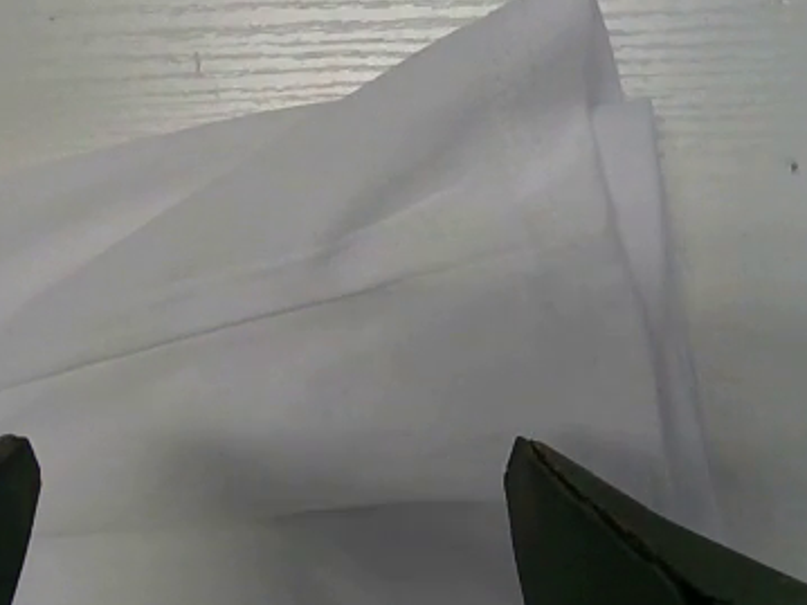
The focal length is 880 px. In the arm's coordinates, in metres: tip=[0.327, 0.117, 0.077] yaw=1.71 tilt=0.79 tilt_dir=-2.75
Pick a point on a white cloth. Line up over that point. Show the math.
White cloth: at (273, 338)
Going straight down, the gripper lands at: (342, 403)
Error right in the picture ≈ -0.017 m
Error up in the picture ≈ 0.015 m
Picture right, in the arm's axes = (cos(yaw), sin(yaw)) = (cos(1.71), sin(1.71)) = (-0.139, 0.990)
Picture up, in the arm's axes = (-sin(yaw), cos(yaw)) = (-0.990, -0.139)
Move = error right × picture right + error up × picture up = -0.017 × (-0.139, 0.990) + 0.015 × (-0.990, -0.139) = (-0.012, -0.019) m
Goal = tip + move = (0.327, 0.117) + (-0.012, -0.019) = (0.315, 0.098) m
Distance to move = √((-0.012)² + (-0.019)²) = 0.022 m
Lined up already (within 0.02 m)? 0.022 ≥ 0.02, so no
